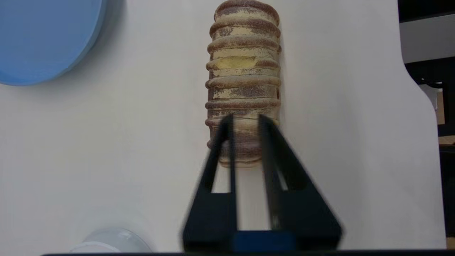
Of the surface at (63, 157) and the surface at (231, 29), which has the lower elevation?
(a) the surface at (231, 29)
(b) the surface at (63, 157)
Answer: (b) the surface at (63, 157)
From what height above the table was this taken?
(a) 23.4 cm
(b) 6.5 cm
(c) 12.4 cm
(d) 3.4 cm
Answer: (a) 23.4 cm
